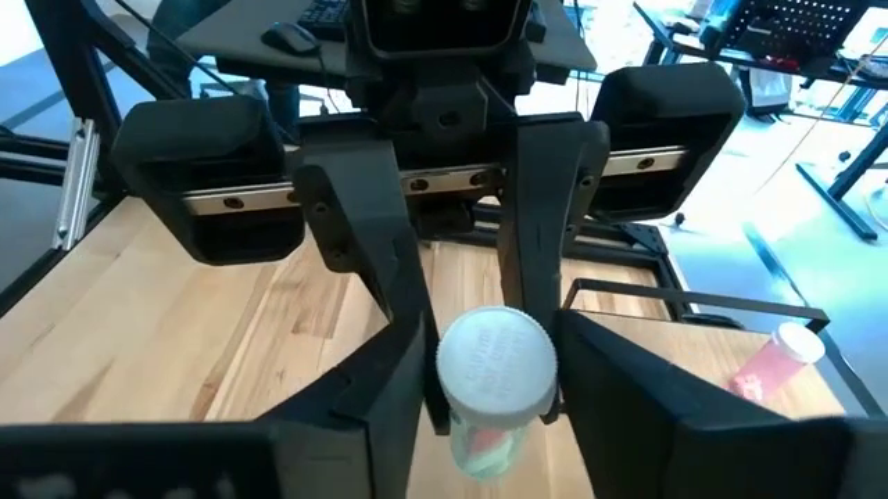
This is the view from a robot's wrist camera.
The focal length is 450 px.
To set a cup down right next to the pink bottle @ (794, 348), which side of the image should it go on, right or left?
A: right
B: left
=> A
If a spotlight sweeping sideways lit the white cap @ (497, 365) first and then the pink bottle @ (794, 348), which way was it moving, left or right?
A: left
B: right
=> B
